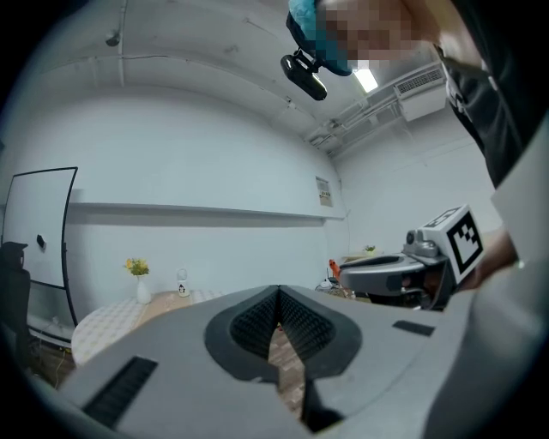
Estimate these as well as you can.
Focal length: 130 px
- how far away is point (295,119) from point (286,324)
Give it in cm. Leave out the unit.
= 248.0
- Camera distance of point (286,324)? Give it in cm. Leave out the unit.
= 9.1
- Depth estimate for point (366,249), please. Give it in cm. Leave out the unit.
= 172.4
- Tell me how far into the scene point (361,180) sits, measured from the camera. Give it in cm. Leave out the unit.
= 219.9
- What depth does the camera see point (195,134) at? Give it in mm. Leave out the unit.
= 1063
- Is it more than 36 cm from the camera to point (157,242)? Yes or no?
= Yes
